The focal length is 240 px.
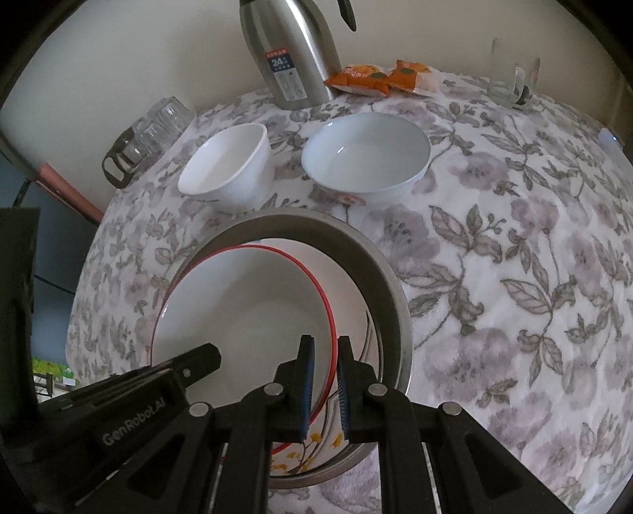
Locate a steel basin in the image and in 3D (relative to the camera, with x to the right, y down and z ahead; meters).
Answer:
(381, 276), at (0.042, -0.001, 0.164)

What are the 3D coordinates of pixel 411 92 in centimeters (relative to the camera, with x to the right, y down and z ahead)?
(13.2, -27.3, 26.1)

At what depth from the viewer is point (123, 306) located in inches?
11.17

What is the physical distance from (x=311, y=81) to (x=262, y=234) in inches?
10.46

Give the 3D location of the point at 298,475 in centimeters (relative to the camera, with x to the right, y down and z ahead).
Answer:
(-1.6, 13.4, 12.5)

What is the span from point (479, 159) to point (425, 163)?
0.117 m

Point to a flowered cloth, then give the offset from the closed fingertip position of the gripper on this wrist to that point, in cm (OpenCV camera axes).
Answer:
[514, 257], offset (17.2, -5.5, 3.8)

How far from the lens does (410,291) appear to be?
186 mm

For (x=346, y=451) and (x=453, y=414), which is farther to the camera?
(x=346, y=451)

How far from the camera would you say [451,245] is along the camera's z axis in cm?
18.8

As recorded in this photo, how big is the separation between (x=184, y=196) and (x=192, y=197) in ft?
0.443

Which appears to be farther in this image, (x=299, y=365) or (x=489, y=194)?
(x=489, y=194)

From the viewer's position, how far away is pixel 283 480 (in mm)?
127

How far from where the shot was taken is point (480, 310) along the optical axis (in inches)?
6.45

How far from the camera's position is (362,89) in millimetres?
281

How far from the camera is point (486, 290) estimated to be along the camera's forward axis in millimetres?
167

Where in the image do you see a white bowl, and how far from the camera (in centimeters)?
[229, 166], 28.6 centimeters

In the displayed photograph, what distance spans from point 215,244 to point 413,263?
0.611ft

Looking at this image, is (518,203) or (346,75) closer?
(518,203)

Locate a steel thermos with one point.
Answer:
[292,59]

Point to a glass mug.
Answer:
[510,79]

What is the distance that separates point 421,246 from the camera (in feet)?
0.644
